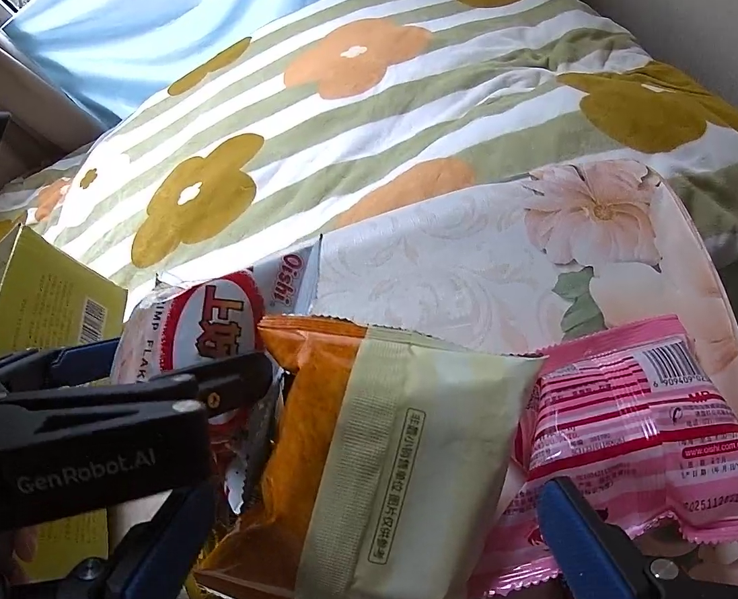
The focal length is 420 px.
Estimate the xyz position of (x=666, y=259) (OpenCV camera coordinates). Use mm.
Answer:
(162, -30, 184)

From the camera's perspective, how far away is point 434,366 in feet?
0.383

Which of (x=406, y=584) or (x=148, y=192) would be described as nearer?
(x=406, y=584)

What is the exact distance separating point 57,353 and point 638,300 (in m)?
0.286

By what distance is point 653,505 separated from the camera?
94 mm

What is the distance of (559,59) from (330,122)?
1.284ft

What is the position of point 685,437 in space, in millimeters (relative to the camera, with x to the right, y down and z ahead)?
(100, 38, 96)

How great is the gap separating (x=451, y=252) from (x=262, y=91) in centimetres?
71.5

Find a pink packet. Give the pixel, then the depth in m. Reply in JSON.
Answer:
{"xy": [642, 433], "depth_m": 0.103}

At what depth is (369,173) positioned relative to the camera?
55.3 centimetres

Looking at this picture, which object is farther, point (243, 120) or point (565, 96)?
point (243, 120)

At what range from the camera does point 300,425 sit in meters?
0.112

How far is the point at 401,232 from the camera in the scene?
9.85 inches

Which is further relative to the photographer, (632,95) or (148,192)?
(148,192)

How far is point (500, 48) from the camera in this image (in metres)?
0.593

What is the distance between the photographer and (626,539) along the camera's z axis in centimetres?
6.8

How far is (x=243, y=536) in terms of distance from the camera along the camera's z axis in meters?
0.108

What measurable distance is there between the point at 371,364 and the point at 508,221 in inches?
6.01
